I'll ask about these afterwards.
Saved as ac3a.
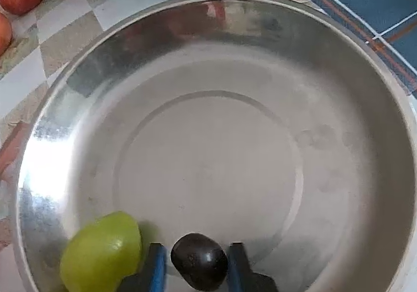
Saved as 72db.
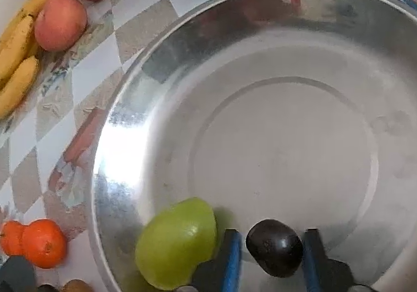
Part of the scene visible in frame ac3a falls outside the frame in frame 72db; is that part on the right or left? Right
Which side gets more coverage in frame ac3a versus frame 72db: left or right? Right
